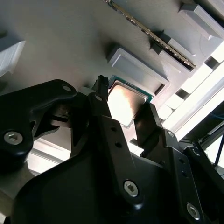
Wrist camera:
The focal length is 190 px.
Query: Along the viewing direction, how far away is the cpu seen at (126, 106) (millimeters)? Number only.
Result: 156
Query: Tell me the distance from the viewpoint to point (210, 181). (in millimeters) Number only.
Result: 95
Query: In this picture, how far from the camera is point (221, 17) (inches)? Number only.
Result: 5.1
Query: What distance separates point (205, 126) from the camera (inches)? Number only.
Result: 47.7
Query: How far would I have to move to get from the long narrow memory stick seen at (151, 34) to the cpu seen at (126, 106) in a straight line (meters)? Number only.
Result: 0.059
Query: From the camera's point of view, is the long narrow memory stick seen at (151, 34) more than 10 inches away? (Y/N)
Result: N.
